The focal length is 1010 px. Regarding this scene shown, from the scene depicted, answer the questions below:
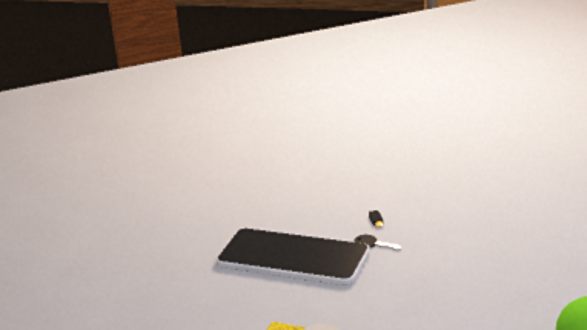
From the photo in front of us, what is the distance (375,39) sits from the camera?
5.391ft

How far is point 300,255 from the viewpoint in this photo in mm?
1055

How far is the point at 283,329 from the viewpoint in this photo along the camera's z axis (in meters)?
0.888

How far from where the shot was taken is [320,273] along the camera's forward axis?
1021 millimetres

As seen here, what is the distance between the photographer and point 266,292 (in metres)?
1.013

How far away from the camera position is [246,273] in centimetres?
104.6

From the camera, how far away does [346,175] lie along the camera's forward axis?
1227 mm

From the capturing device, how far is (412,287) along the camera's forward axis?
1003mm
